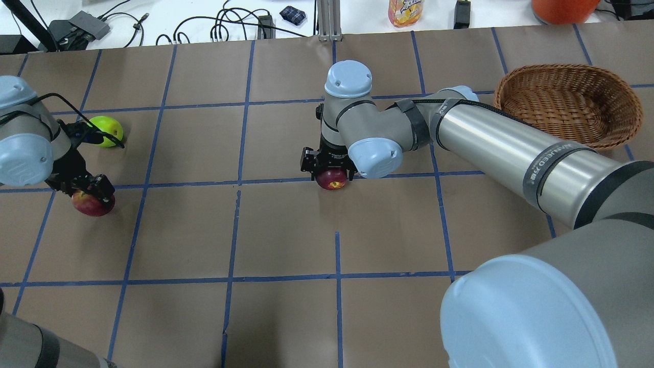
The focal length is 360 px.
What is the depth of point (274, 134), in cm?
94.6
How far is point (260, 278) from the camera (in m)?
0.79
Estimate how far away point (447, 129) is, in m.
0.51
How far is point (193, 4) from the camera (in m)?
1.29
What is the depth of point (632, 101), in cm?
85.8
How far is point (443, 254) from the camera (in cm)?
79.7
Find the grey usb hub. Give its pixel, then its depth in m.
(96, 27), 1.226 m
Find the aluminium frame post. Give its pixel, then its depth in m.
(328, 11), 0.977 m
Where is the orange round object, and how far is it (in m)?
(555, 12), 1.099 m
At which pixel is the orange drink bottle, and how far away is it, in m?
(401, 13), 1.154 m
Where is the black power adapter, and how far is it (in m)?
(462, 9), 1.166 m
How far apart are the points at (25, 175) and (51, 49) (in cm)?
83.2
